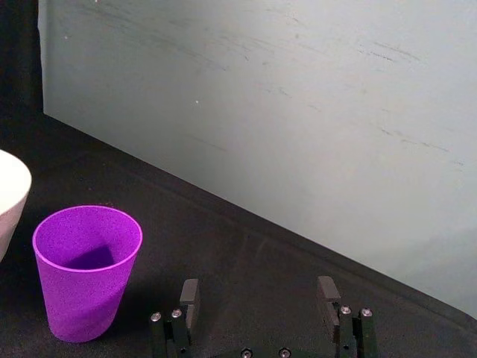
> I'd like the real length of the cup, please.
roughly 10 cm
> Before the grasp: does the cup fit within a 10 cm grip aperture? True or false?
true
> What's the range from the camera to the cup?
roughly 16 cm
